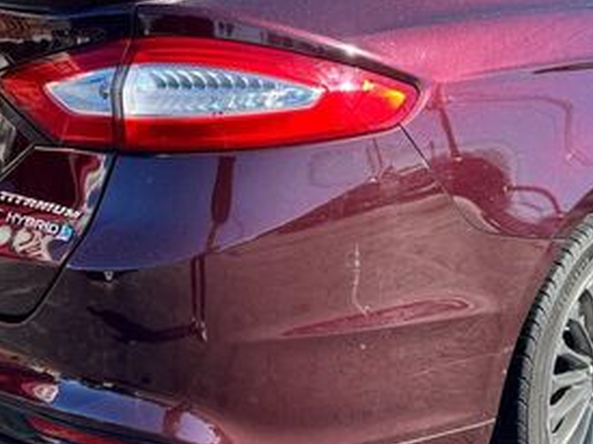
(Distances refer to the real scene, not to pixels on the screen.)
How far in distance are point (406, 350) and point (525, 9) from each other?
78 centimetres

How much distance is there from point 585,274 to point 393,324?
596mm

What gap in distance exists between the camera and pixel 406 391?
195 cm

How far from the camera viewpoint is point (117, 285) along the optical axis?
1.72m

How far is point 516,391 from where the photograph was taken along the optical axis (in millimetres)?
2159

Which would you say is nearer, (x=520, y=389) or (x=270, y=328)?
(x=270, y=328)

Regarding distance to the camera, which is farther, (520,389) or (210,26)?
(520,389)

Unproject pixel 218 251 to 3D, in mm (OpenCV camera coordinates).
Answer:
(-125, 47, 1700)

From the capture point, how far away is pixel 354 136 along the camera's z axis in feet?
5.89

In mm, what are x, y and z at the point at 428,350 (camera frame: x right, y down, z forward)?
(249, 242, 1948)

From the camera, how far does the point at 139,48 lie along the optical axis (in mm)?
1735

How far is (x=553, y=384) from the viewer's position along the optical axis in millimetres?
2262

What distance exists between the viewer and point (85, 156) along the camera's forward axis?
1.75m

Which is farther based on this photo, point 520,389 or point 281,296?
point 520,389

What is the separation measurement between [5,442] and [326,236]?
70 centimetres

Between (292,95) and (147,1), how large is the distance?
292 mm

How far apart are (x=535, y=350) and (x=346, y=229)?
0.61m

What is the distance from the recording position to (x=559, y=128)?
6.99ft

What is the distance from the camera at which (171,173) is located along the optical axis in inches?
67.4

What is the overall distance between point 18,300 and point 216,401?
0.40 meters

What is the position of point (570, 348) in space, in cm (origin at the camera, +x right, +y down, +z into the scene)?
(63, 29, 234)
